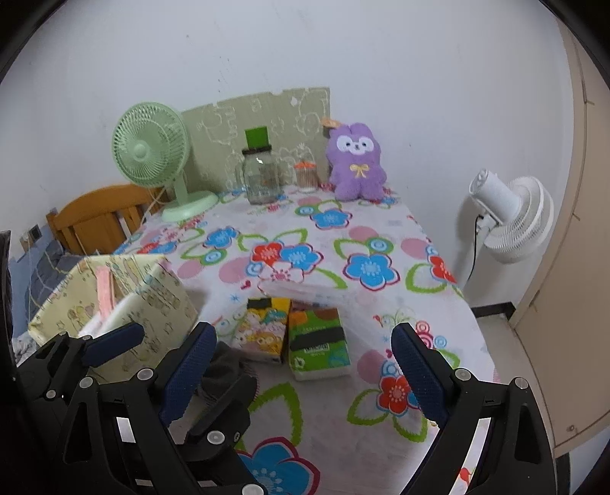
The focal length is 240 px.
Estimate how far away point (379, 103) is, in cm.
50.8
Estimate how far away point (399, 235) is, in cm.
39.6
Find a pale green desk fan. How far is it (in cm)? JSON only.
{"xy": [151, 146], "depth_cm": 38.9}
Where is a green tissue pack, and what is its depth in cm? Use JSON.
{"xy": [318, 353], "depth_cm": 20.3}
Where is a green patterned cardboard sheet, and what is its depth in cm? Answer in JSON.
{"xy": [293, 114], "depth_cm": 54.7}
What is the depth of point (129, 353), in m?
0.15
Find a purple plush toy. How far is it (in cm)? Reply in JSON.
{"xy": [352, 150], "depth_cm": 50.1}
